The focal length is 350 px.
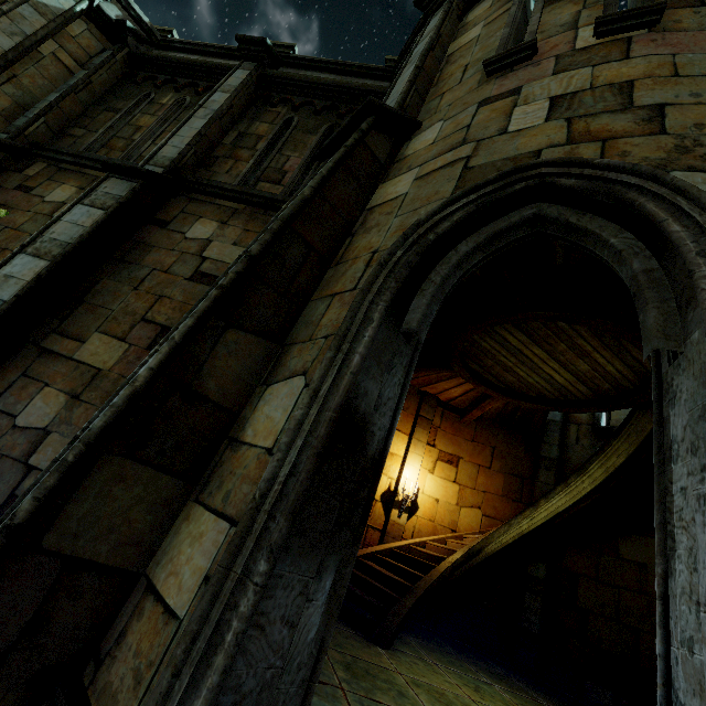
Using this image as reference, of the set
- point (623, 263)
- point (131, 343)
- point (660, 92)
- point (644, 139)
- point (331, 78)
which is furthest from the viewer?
point (331, 78)

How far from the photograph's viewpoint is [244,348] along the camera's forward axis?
105 inches

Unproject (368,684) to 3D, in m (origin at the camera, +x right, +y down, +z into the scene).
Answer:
(0.18, 3.79, 4.04)

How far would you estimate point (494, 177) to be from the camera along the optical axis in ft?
8.31

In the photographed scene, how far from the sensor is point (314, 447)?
72.6 inches

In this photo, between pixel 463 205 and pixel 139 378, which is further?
pixel 463 205

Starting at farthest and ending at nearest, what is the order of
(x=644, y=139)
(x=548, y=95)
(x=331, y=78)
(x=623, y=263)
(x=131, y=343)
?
1. (x=331, y=78)
2. (x=131, y=343)
3. (x=548, y=95)
4. (x=644, y=139)
5. (x=623, y=263)

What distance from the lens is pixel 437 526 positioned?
31.0ft

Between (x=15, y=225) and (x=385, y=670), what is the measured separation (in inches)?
357

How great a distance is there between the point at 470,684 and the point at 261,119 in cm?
1112

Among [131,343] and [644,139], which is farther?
[131,343]

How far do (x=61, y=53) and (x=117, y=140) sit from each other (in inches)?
101

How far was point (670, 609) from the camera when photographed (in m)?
1.44

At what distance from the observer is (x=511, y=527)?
7023mm

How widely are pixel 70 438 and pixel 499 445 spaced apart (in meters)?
9.99

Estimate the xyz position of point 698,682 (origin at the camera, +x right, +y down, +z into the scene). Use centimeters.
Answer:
(118, 112, 120)

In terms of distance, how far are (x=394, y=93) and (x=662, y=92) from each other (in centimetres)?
337

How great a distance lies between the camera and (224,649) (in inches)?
56.4

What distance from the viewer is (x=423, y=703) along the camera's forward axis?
412cm

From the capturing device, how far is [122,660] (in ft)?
5.82

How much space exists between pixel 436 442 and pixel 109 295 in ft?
28.3

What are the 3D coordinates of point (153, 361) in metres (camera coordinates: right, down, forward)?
(-1.23, 0.05, 2.19)

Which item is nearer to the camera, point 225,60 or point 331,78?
point 331,78
